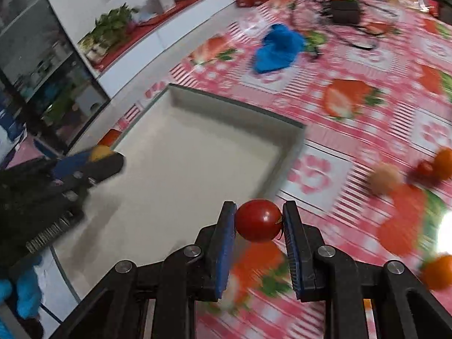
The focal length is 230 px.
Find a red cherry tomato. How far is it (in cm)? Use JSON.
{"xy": [258, 221], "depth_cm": 11.8}
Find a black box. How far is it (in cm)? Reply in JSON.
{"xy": [344, 10], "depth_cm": 37.0}
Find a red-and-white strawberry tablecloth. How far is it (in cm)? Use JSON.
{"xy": [387, 73], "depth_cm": 29.2}
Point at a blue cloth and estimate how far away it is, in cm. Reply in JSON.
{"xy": [276, 47], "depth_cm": 35.3}
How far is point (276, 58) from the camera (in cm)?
33.6
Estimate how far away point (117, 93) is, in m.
1.315
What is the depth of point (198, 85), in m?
0.341
